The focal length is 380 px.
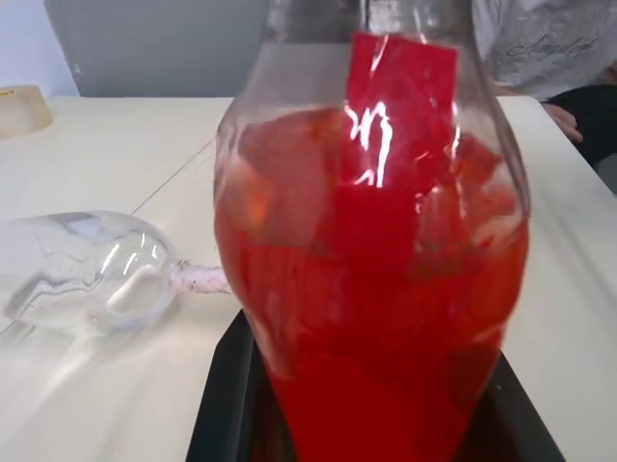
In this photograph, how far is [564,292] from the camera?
0.752 feet

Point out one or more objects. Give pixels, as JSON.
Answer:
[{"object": "red drink", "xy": [371, 317]}, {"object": "wine glass", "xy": [90, 278]}]

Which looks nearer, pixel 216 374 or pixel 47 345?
pixel 216 374

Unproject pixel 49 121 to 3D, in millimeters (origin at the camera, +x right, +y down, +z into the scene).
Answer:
(-396, -174, 576)

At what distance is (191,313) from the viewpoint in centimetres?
23.1

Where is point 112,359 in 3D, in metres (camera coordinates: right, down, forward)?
(-0.108, 0.070, 0.209)

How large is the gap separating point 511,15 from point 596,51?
0.749 feet

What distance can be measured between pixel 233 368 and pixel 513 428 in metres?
0.046

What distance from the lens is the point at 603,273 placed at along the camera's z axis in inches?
9.40

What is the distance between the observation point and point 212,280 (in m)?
0.175

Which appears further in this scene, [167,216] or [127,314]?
[167,216]

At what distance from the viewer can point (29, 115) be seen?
21.38 inches

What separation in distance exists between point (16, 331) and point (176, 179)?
0.652 ft

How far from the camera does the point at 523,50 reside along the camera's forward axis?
90.9 centimetres

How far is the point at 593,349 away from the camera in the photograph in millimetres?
197

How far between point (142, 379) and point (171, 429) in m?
0.036

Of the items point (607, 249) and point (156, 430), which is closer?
point (156, 430)

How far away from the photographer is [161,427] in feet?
0.582
